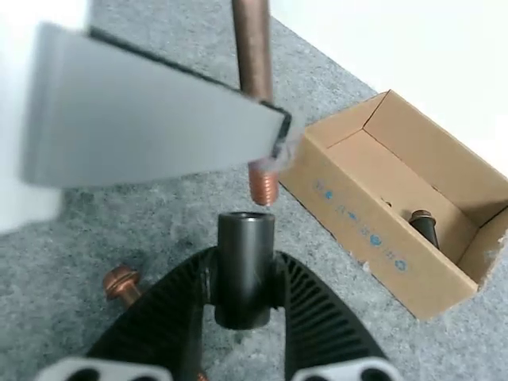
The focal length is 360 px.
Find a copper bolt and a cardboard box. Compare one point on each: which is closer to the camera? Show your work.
Copper bolt: at (121, 281), depth ≈ 17.9 cm
Cardboard box: at (378, 152), depth ≈ 35.4 cm
Depths: 17.9 < 35.4
Closer to the camera: copper bolt
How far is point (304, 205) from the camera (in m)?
0.272
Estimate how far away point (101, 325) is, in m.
0.174
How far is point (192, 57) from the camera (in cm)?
36.0
